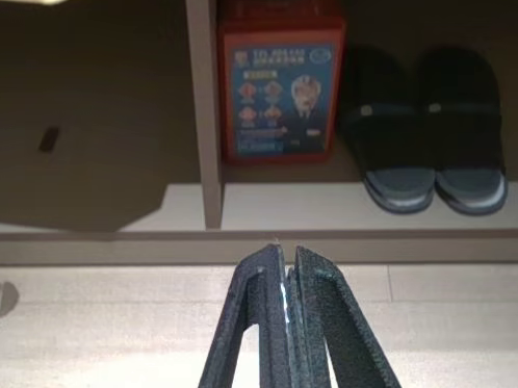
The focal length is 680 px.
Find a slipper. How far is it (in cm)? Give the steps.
Pixel: (379, 117)
Endpoints: (342, 138), (422, 121)
Size in pixels = sqrt((422 - 342)**2 + (138 - 121)**2) = 82 px
Physical size ~ 10.3 cm
Depth = focal length * physical size / size in pixels = 680 * 10.3 / 82 = 85.4 cm
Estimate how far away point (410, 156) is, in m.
0.825
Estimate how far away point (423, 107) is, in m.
0.869
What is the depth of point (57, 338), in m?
0.820
